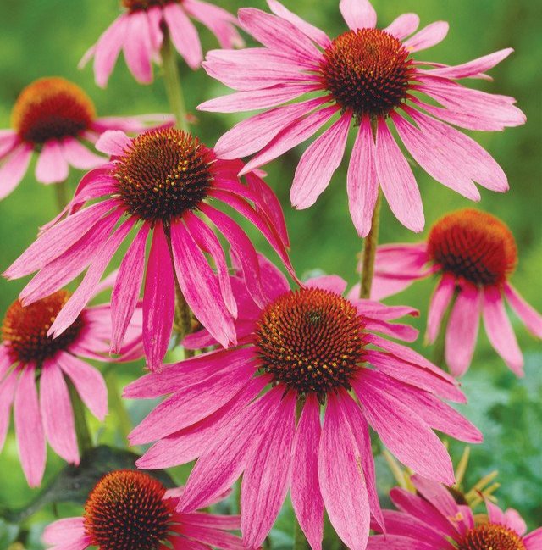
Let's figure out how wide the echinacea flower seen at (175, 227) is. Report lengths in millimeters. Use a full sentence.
To fit around the echinacea flower seen at (175, 227), the fingers should spread 87 millimeters.
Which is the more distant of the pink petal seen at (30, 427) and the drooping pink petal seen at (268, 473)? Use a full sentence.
Given the pink petal seen at (30, 427) and the drooping pink petal seen at (268, 473), the farther one from the lens is the pink petal.
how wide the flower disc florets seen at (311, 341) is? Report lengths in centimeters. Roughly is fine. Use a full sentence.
The flower disc florets seen at (311, 341) has a width of 3 centimeters.
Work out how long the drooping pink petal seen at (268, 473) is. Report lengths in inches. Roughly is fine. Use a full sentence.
The object referred to as the drooping pink petal seen at (268, 473) is roughly 2 inches long.
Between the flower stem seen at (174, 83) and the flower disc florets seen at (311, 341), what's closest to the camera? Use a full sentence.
The flower stem seen at (174, 83) and the flower disc florets seen at (311, 341) differ in depth, and the closer of them is the flower disc florets.
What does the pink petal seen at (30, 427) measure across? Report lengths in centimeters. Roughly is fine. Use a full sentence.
A gripper closing on the pink petal seen at (30, 427) needs an opening of about 1 centimeter.
